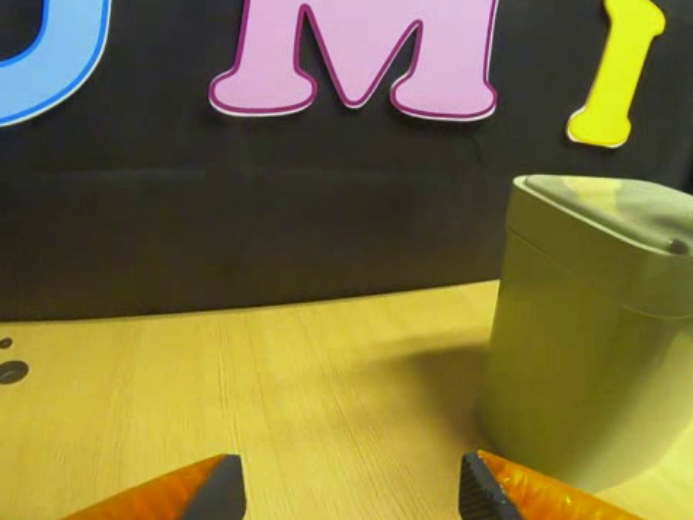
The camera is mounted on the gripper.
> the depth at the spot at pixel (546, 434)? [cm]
It's roughly 33.3 centimetres from the lens.
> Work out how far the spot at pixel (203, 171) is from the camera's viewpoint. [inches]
Its depth is about 19.2 inches.
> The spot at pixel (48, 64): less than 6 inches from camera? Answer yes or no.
No
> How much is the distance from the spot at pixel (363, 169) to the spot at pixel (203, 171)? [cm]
Straight line: 18.9 centimetres.
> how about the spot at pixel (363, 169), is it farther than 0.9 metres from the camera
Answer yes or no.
No
